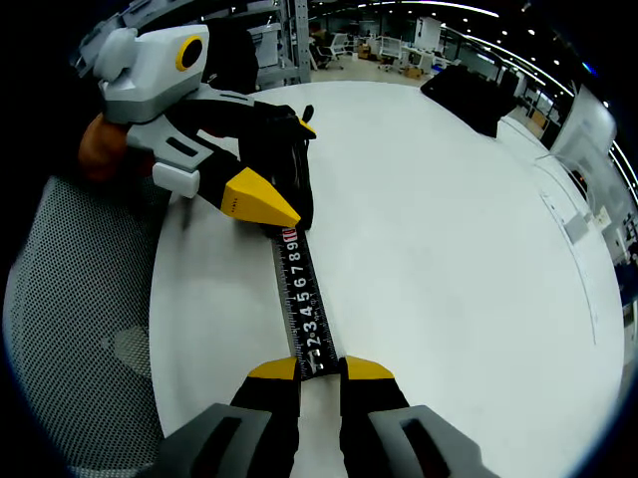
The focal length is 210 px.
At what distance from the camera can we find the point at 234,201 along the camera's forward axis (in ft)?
0.359

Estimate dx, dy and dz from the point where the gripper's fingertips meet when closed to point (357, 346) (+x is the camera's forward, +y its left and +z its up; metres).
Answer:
(0.004, -0.020, 0.000)

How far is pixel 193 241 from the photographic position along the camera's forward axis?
0.172 metres

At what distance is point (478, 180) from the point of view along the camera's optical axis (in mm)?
212

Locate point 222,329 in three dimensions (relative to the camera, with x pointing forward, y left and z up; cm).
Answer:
(13.5, 7.1, -5.5)

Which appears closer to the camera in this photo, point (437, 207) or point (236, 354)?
point (236, 354)

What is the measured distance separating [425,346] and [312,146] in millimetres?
234

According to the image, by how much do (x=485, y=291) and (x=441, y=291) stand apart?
0.170ft

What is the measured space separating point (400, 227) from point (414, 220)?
0.70 inches

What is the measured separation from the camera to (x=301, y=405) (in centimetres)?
11.0

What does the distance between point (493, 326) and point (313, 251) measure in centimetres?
17.1

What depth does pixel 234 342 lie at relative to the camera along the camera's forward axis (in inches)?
5.15

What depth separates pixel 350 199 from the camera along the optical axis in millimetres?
188

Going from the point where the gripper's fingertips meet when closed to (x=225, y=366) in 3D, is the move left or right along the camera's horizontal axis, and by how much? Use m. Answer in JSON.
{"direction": "left", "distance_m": 0.070}

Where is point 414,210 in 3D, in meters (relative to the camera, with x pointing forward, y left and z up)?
(0.183, -0.088, 0.041)

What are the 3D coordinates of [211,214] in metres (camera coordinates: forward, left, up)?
(0.186, 0.107, 0.038)

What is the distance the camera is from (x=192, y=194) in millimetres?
100

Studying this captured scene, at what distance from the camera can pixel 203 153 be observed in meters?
0.097

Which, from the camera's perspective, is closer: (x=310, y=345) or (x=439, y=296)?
(x=310, y=345)

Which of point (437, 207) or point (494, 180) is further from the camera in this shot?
point (494, 180)

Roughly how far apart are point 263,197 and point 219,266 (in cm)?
8.1

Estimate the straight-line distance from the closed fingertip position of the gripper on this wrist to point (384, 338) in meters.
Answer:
0.040

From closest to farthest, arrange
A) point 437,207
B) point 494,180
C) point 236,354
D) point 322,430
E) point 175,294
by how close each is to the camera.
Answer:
point 322,430, point 236,354, point 175,294, point 437,207, point 494,180

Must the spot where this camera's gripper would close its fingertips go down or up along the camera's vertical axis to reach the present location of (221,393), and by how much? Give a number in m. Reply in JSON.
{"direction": "down", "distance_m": 0.036}

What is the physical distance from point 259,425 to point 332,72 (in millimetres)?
3425

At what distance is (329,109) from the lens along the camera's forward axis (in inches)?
11.33

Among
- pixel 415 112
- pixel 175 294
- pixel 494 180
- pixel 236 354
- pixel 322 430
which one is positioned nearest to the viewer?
pixel 322 430
